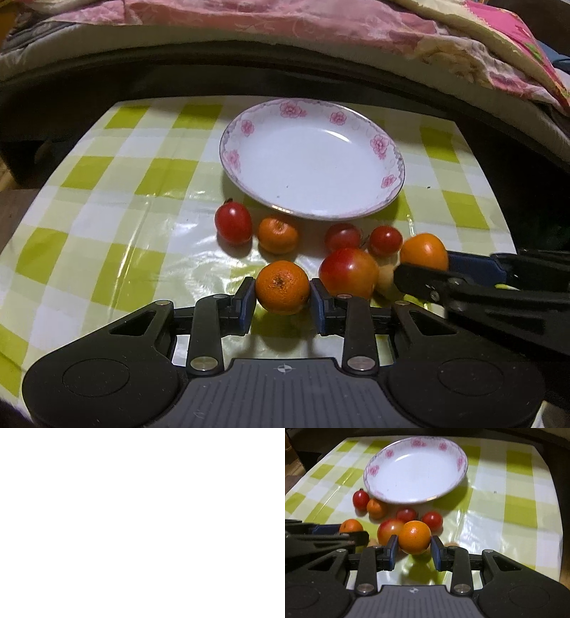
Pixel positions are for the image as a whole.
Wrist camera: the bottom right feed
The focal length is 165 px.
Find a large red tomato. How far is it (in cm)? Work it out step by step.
Pixel: (390, 529)
Edges: (377, 539), (400, 520)
Size in pixels = sqrt((400 - 377)^2 + (539 - 520)^2) = 30 px
Actual size: about 3.9 cm
Depth = focal length * actual size / size in pixels = 165 * 3.9 / 30 = 21.4 cm
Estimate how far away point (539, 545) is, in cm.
17.5
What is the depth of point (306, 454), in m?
0.838
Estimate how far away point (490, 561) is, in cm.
7.5
